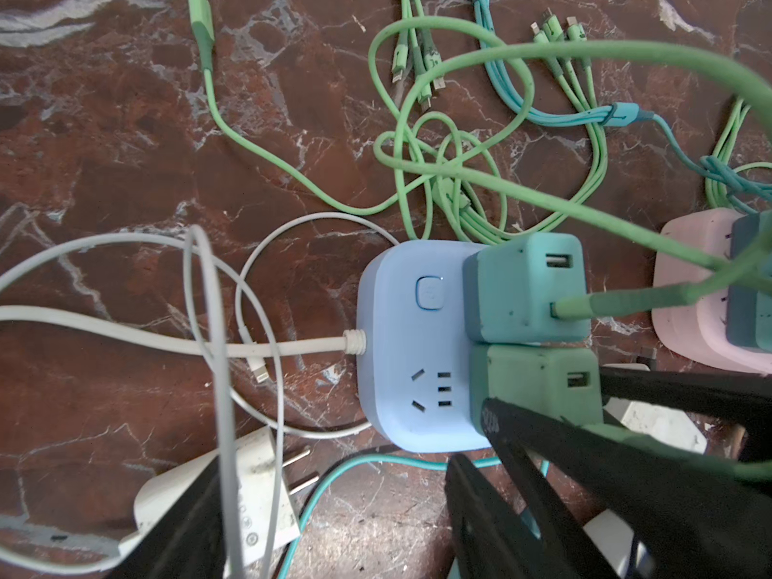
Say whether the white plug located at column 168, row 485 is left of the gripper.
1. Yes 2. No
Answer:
1. Yes
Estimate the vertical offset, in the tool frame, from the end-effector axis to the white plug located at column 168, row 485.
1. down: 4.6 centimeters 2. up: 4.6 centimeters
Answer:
1. down: 4.6 centimeters
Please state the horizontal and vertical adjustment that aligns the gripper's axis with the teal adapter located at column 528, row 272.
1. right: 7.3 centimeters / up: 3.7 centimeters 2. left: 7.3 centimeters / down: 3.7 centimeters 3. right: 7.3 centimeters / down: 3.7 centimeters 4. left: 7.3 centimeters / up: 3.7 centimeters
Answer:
1. right: 7.3 centimeters / up: 3.7 centimeters
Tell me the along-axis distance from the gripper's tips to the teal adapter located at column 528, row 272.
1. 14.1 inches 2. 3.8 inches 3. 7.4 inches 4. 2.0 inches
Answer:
4. 2.0 inches
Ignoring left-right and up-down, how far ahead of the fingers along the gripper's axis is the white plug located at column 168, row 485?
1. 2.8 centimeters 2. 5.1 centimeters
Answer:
1. 2.8 centimeters
